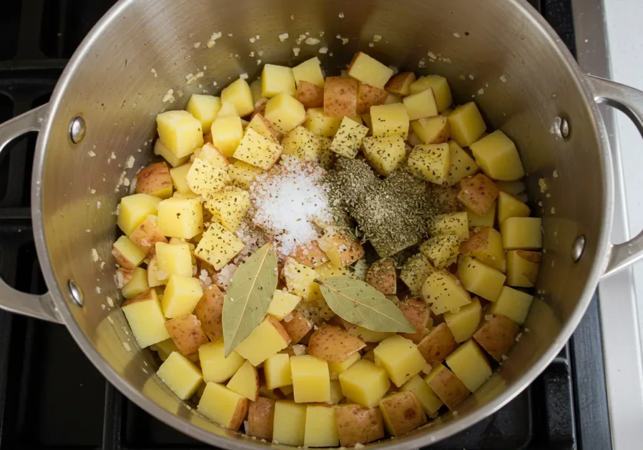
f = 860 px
The physical length of the diced potato at x=145, y=318 comes to roughly 3.0 cm.
In reality, the pile of coarse salt at x=290, y=203 is 4.5 cm wide.
The physical width of the bay leaf at x=249, y=296 comes out to 2.4 cm.
